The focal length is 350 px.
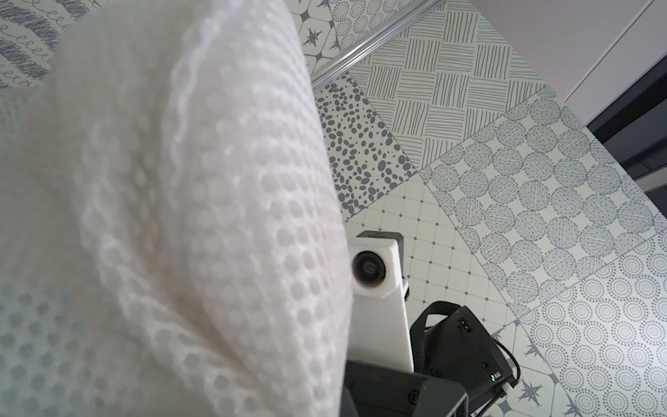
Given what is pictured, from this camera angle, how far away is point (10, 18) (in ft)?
1.48

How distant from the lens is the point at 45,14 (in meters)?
0.47

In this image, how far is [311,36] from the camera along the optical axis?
79.2cm

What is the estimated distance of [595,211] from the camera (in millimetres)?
731

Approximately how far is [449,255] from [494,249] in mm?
90

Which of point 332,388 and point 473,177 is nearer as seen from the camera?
point 332,388

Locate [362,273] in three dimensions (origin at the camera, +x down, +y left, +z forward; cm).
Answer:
(3.9, -1.8, 22.4)

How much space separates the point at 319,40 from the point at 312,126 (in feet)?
2.71

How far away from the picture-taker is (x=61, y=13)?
47.7 centimetres

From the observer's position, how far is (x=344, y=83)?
910 mm

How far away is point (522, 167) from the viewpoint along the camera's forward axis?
774 millimetres

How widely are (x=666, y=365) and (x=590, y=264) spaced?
20.0 cm

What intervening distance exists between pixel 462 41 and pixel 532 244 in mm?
470

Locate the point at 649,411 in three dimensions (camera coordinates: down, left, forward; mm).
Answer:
(346, -573, 664)

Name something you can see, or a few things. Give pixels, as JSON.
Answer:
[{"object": "white mesh laundry bag", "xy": [149, 230]}]

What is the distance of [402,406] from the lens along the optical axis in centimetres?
19.9

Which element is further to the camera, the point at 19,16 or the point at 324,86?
the point at 324,86

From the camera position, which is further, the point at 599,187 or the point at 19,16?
the point at 599,187
